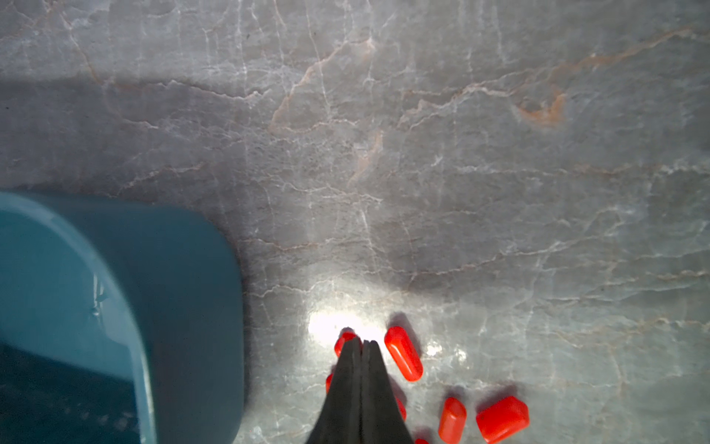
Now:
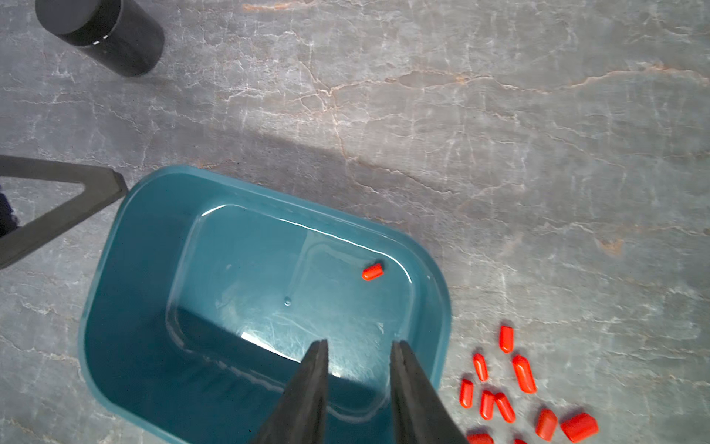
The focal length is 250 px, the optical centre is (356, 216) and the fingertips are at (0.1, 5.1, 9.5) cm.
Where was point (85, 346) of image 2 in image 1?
out of view
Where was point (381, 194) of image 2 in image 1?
[162, 127]
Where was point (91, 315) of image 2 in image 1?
out of view
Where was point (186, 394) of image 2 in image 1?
out of view
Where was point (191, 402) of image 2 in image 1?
out of view
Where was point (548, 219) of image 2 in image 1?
[424, 93]
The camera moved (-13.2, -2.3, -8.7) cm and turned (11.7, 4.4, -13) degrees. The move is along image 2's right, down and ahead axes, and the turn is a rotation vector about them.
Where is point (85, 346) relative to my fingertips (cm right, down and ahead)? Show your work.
In image 1: out of view, so can't triangulate
Estimated depth ~ 16.9 cm
Right of the camera ~ -18.4 cm
Down from the camera ~ 8.2 cm
From the fingertips = (right, down, depth) - fingertips = (-18.4, 8.2, 16.9) - (0.1, 5.1, 9.5) = (-18.5, 3.1, 7.4) cm
Between the fingers? no
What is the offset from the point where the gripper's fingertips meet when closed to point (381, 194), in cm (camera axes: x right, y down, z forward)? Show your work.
In image 1: (162, 127)
Lens distortion: small
With the camera's turn undone = (162, 127) rotated by (-11.7, -4.4, 13) degrees = (164, 135)
Disparity in x = 164 - 381 = -217 px
Pixels from centre = 164 - 356 = -192 px
Depth = (focal length * move right - pixels from centre * move ahead) / disparity = (250 * (-13.2) - (-192) * (-8.7)) / (-217) = (-3300 - 1670.4) / (-217) = -4970.4 / (-217) = 22.9 cm
Right of the camera = (x - centre x) * depth / focal length = (381 - 356) * 22.9 / 250 = 2.3 cm
Down from the camera = (y - centre y) * depth / focal length = (194 - 216) * 22.9 / 250 = -2.0 cm
From the fingertips = (right, down, depth) - fingertips = (2.3, -2.0, 22.9) - (0.1, 5.1, 9.5) = (2.2, -7.1, 13.4) cm
Between the fingers? no
